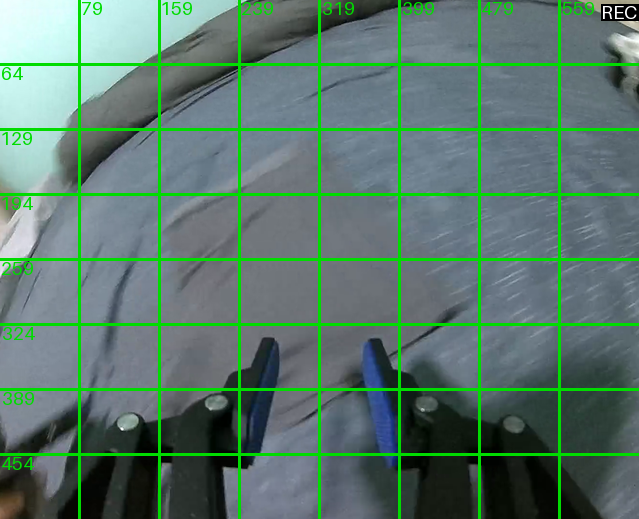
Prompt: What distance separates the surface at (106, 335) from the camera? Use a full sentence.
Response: The camera is separated from the surface at (106, 335) by 11.0 inches.

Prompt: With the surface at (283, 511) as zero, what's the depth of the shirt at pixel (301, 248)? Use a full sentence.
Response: The depth gap between the surface at (283, 511) and the farther shirt at pixel (301, 248) is 4.3 inches.

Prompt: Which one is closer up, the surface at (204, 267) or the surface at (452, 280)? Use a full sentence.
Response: Of the surface at (452, 280) and the surface at (204, 267), the one nearer the lens is the surface at (452, 280).

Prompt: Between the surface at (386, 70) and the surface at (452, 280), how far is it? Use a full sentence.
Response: The distance of the surface at (452, 280) from the surface at (386, 70) is about 13.5 inches.

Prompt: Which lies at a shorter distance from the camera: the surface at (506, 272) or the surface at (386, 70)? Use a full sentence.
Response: Of the surface at (386, 70) and the surface at (506, 272), the one nearer the lens is the surface at (506, 272).

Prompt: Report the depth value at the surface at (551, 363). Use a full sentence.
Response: Judging by eye, the surface at (551, 363) is 4.4 inches from the camera.

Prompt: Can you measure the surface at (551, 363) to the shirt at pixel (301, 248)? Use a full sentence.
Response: The estimated distance from the shirt at pixel (301, 248) to the surface at (551, 363) is 7.5 inches.

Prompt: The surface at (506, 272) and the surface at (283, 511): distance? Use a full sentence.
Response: The surface at (506, 272) and the surface at (283, 511) are 7.7 inches apart.

